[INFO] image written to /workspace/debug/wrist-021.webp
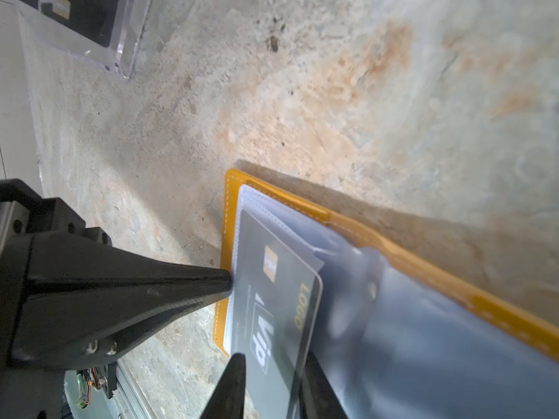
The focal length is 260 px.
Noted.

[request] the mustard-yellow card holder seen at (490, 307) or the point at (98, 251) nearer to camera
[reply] The mustard-yellow card holder seen at (490, 307).
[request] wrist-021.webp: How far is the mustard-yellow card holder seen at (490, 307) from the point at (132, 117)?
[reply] 8.7 inches.
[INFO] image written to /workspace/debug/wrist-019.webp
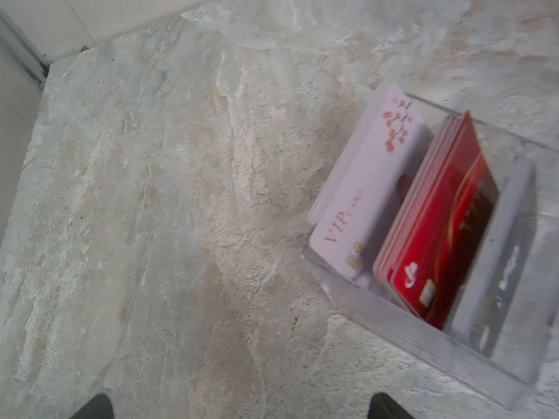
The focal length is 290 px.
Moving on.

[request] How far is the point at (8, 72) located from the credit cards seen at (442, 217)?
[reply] 21.0 inches.
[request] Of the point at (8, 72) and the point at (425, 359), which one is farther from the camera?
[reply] The point at (8, 72).
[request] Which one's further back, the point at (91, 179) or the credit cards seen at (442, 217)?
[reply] The point at (91, 179).
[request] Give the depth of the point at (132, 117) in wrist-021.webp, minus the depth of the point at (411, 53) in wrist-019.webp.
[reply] -3.4 inches.
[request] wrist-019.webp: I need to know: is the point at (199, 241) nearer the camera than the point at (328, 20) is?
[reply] Yes.
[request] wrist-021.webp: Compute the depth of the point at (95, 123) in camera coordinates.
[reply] 9.4 inches.
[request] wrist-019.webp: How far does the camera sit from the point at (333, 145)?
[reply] 9.7 inches.
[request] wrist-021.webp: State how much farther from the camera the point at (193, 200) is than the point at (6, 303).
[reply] 2.8 inches.
